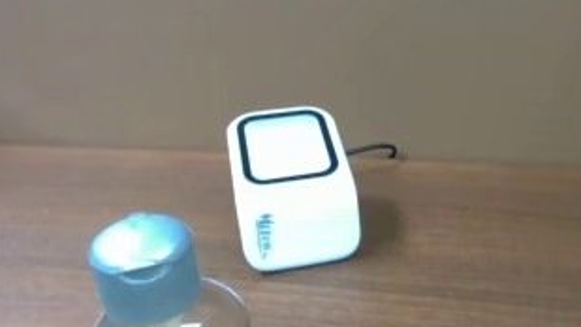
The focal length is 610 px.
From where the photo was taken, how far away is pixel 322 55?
619 mm

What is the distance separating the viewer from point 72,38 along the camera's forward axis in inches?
27.71

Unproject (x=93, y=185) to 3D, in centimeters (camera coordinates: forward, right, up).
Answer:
(65.5, -19.2, -2.2)

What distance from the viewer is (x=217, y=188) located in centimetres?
61.5

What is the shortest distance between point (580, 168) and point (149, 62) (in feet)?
1.513

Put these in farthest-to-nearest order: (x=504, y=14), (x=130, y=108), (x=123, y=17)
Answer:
(x=130, y=108), (x=123, y=17), (x=504, y=14)

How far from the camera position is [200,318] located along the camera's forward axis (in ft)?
0.709

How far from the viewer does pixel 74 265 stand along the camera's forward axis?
510 millimetres

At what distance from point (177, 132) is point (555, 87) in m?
0.409

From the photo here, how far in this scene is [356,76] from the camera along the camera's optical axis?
617 millimetres

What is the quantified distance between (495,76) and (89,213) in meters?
0.400

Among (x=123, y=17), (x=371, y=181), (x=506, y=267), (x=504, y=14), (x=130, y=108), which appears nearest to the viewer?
(x=506, y=267)

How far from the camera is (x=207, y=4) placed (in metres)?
0.636

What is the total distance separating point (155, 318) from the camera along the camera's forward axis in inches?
8.15

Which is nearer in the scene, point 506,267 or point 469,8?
point 506,267

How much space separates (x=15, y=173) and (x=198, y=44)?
0.778 feet

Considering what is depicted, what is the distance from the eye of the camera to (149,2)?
65.6 cm

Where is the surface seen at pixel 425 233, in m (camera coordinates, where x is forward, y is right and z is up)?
(0.492, 0.112, -0.058)

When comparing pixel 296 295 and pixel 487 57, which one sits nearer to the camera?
pixel 296 295

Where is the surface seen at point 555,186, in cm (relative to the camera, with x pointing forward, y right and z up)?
(54.2, 25.0, -2.2)

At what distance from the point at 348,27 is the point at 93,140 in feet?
1.107

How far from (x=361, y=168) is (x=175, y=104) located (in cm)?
22.0

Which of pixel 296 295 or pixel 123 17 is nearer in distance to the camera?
pixel 296 295
